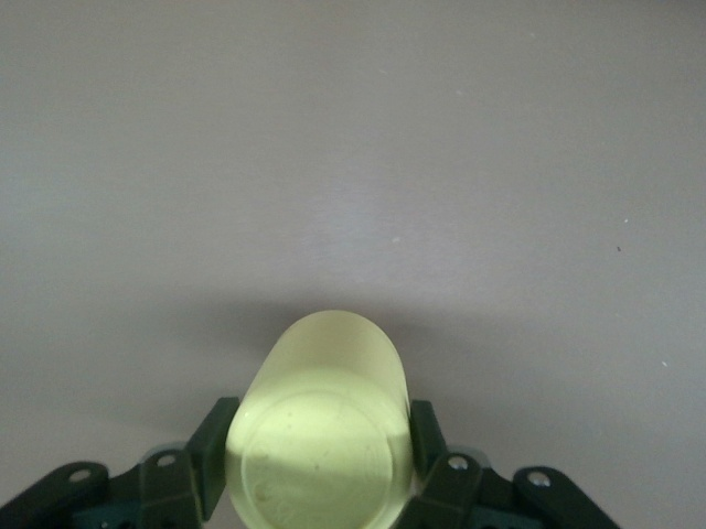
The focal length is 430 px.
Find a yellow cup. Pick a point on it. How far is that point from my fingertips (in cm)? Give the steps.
Where the fingertips would meet: at (327, 421), depth ~ 16.4 cm
Yellow cup: at (320, 445), depth ~ 12.4 cm
Forward = object depth - fingertip depth = 12.4 - 16.4 = -4.0 cm
Right of the fingertips ~ 0.0 cm
Down from the fingertips ~ -0.7 cm
Total distance = sqrt(forward**2 + right**2 + down**2) = sqrt((-4.0)**2 + 0.0**2 + (-0.7)**2) = 4.1 cm
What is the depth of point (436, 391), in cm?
24.2
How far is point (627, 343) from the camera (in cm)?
24.2
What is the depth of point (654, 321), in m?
0.24
